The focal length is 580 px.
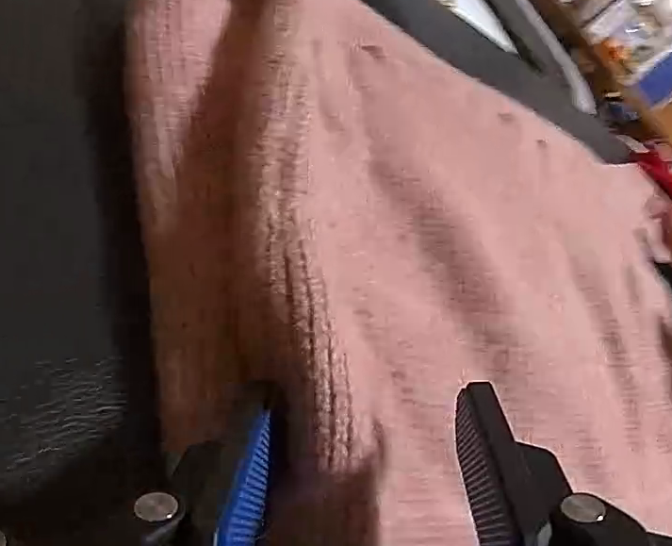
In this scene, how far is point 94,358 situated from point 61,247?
32 millimetres

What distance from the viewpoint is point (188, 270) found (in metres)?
0.150

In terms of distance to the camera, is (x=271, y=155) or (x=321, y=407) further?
(x=271, y=155)

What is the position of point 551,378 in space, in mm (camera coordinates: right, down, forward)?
(87, 44, 221)

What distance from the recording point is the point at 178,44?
17.8cm

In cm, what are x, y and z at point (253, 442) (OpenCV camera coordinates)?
(-1.5, 3.1, 10.3)

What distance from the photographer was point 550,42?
0.964m

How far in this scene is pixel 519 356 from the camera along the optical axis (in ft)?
0.699

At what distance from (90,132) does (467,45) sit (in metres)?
0.421

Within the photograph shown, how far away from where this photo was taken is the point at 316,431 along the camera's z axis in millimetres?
122

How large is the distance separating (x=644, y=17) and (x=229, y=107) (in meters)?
1.725

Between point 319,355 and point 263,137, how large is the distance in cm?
6.7

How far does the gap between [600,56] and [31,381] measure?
1.474 metres

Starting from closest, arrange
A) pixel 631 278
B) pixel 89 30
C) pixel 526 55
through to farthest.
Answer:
pixel 89 30, pixel 631 278, pixel 526 55

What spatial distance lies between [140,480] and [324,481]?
0.043 metres

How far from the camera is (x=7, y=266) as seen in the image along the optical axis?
0.128 meters

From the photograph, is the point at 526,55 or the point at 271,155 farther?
the point at 526,55

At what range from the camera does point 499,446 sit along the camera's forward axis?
0.099 meters

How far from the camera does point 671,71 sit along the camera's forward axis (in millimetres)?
1890

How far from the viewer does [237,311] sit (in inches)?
5.63

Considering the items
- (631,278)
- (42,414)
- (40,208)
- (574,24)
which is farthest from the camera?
(574,24)

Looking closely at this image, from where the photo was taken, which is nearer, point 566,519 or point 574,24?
point 566,519

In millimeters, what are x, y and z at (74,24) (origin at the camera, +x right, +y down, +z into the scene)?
(-98, -90, 185)
